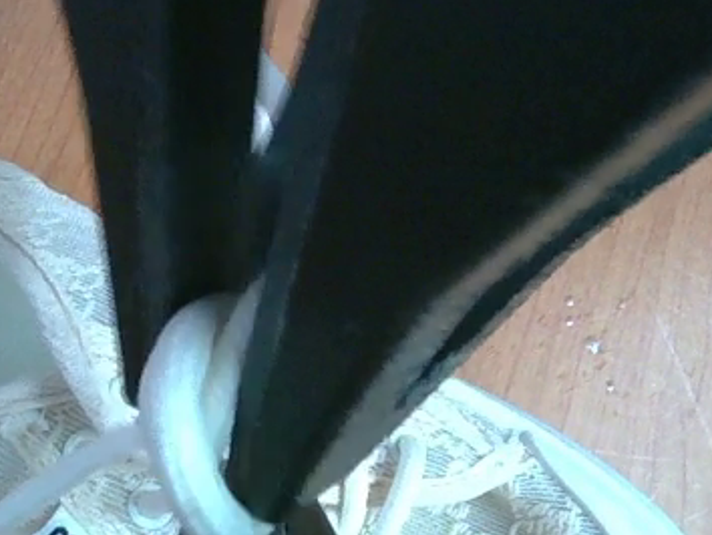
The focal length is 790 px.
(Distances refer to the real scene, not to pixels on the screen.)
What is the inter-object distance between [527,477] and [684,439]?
8.6 cm

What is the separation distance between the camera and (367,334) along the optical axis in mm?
46

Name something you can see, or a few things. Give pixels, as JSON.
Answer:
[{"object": "laces", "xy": [188, 421]}]

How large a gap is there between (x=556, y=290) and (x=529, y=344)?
19 millimetres

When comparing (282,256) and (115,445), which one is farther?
(115,445)

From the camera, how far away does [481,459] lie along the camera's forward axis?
17.7cm

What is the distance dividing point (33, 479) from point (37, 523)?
0.035 ft

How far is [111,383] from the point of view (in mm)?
143

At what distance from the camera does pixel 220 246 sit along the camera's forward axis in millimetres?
63

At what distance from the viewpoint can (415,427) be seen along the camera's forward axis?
0.577ft

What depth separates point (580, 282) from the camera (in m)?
0.251

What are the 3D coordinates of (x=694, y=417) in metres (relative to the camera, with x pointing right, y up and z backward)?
(0.100, -0.044, -0.247)

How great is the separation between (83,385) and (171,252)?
90mm

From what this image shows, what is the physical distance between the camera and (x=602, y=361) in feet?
0.806

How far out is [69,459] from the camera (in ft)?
0.443

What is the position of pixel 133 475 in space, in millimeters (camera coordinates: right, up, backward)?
(-43, -40, -148)

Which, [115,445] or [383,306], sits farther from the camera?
[115,445]

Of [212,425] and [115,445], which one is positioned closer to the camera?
[212,425]
